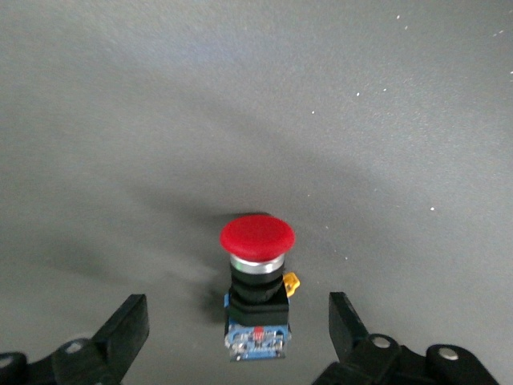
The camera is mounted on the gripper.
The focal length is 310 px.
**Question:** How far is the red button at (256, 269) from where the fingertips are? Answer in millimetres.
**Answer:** about 31 millimetres

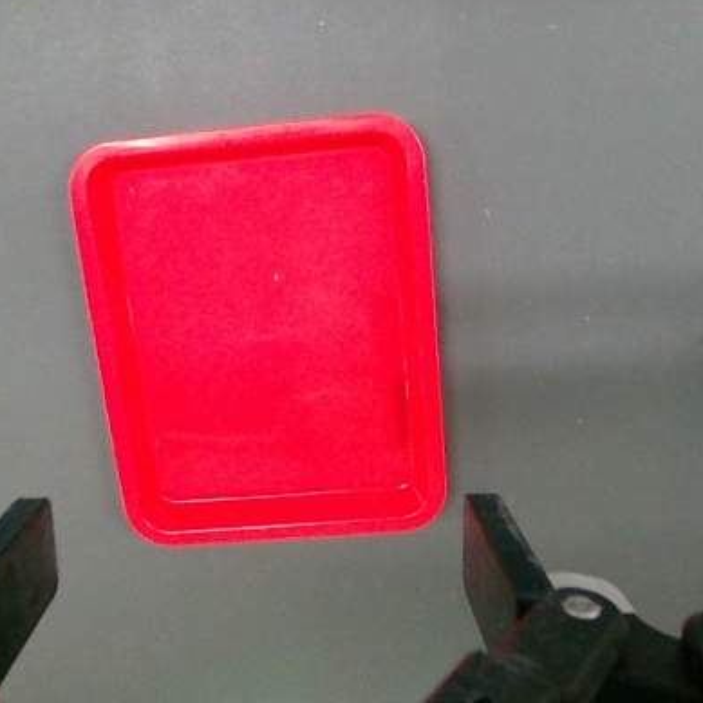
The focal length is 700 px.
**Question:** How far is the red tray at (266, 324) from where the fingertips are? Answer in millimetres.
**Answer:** about 401 millimetres

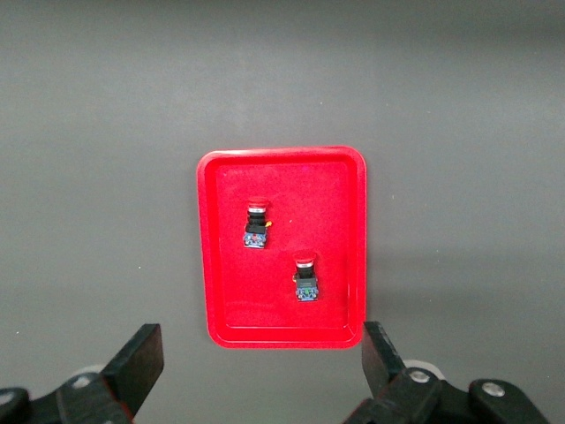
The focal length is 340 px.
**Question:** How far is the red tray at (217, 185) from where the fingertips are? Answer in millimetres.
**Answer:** about 430 millimetres

